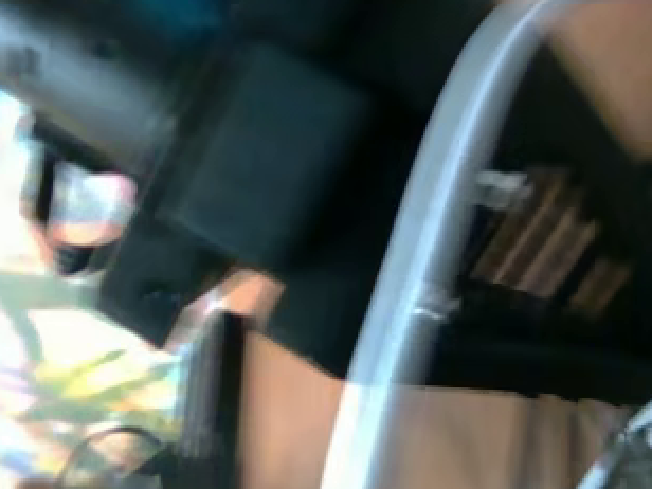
| the surface at 197,147 camera range | 8.9 cm |
| distance from the surface at 335,176 to the surface at 197,147 | 1.8 cm |
| the surface at 638,487 z distance from camera | 8.0 cm |
| depth diff the surface at 15,191 - the surface at 335,176 | 80.2 cm |
| range to the surface at 559,187 | 10.6 cm |
| the surface at 386,60 camera depth | 9.0 cm |
